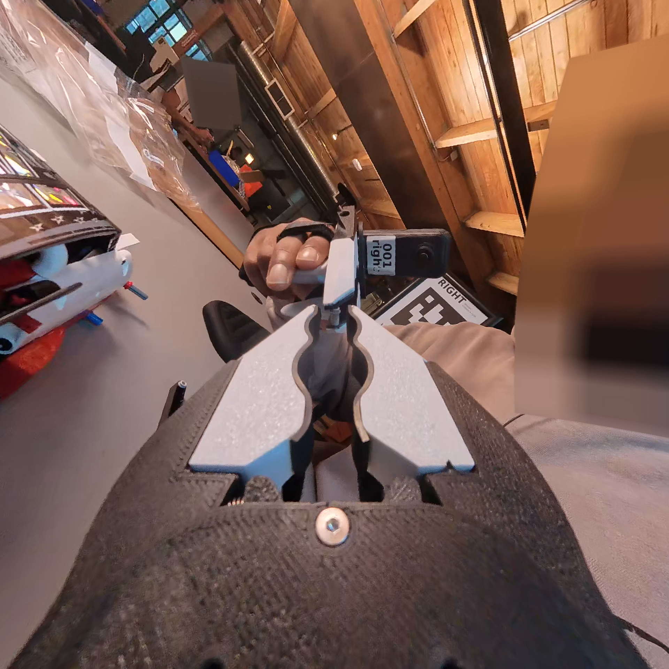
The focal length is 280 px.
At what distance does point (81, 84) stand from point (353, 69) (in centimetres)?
438.4

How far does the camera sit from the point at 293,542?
48mm

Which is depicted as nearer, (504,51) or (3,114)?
(3,114)

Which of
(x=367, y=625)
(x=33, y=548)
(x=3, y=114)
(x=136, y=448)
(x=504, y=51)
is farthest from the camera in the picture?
(x=504, y=51)

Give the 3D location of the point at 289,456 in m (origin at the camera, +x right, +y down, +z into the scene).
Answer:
(-0.011, 0.030, 0.069)

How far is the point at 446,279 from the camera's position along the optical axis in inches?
31.96

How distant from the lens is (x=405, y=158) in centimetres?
386.7

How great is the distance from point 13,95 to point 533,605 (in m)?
0.544

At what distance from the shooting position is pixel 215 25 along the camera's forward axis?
4796mm

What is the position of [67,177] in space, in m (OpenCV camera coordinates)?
(-0.268, -0.157, 0.282)

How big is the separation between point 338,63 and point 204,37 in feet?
9.604

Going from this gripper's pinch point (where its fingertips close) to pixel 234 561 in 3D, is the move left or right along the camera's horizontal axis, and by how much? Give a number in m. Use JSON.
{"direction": "left", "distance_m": 0.016}

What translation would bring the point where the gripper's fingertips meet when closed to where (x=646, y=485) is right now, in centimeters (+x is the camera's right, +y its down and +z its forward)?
(22.1, 12.1, 4.6)

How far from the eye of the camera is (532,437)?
0.250 meters

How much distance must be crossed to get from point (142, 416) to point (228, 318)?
18.6 centimetres

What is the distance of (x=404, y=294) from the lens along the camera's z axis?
83.5 cm

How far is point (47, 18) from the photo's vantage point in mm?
353

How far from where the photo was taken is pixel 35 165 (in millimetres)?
115

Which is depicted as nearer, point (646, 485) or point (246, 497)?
point (246, 497)

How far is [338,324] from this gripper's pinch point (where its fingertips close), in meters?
0.013

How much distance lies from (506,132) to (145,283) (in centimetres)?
334.5

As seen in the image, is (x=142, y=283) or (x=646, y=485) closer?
(x=646, y=485)

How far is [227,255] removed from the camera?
2.079ft

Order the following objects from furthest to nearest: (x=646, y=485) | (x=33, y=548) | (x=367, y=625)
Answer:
(x=646, y=485), (x=33, y=548), (x=367, y=625)

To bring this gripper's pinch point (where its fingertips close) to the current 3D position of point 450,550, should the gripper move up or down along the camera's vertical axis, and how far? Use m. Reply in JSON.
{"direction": "down", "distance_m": 0.051}

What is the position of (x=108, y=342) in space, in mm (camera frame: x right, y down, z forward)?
(-147, 5, 183)

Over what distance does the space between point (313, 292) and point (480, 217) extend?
4.656 meters
